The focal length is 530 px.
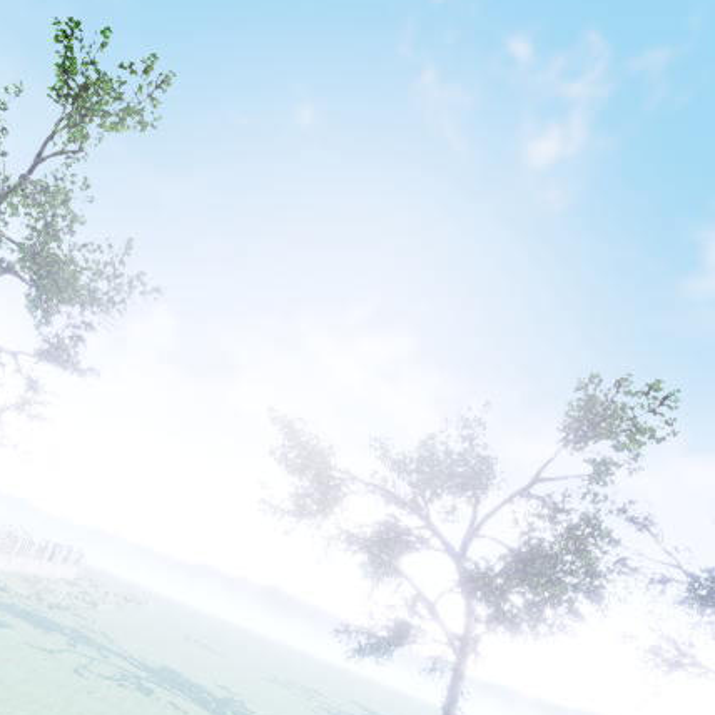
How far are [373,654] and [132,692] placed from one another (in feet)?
29.1

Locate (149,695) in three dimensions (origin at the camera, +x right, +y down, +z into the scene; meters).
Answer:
(-7.82, 12.71, 18.25)

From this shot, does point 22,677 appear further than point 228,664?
No

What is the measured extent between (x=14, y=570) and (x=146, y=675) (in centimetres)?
2290

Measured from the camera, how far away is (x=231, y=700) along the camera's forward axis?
927 inches

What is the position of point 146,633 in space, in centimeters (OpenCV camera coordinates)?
(-1469, 1922, 3396)

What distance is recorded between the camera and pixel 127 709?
15654 mm

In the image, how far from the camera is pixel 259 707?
25.3 m

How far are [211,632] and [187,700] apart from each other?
37.1m

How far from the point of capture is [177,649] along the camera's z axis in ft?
109

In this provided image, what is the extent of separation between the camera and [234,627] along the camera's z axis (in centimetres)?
7275

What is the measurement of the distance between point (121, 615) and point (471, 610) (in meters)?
31.4

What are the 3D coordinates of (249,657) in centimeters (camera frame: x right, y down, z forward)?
(-977, 2684, 4482)

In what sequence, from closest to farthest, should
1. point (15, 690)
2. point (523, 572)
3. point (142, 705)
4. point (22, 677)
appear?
point (15, 690) → point (22, 677) → point (142, 705) → point (523, 572)

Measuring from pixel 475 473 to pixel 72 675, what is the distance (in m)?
15.7

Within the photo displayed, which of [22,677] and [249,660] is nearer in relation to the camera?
[22,677]

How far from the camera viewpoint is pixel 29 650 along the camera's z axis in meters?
17.4

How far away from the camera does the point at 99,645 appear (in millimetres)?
23034

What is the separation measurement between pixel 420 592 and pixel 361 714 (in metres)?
27.8

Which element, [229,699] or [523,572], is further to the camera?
[229,699]

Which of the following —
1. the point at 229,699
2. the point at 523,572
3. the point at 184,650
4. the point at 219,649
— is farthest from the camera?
the point at 219,649

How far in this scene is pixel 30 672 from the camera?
15.1 meters

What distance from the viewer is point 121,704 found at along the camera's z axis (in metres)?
15.8
